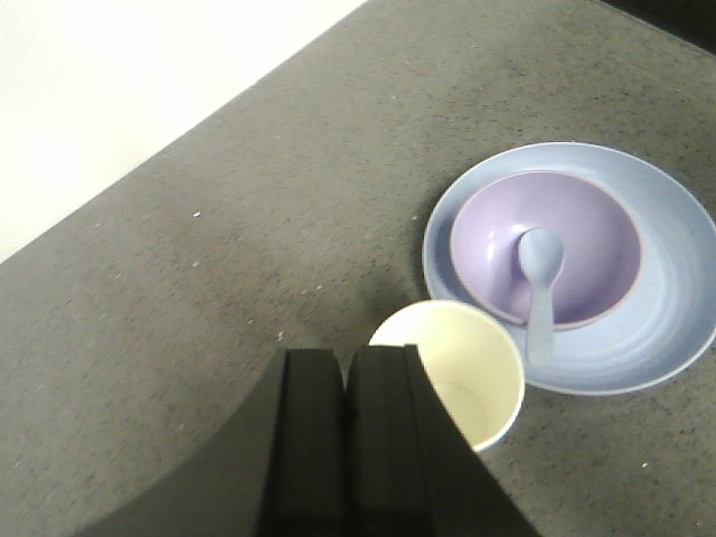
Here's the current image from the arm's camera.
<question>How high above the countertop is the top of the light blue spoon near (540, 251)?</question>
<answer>72 millimetres.</answer>
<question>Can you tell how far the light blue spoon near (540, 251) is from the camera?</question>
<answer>448 millimetres.</answer>
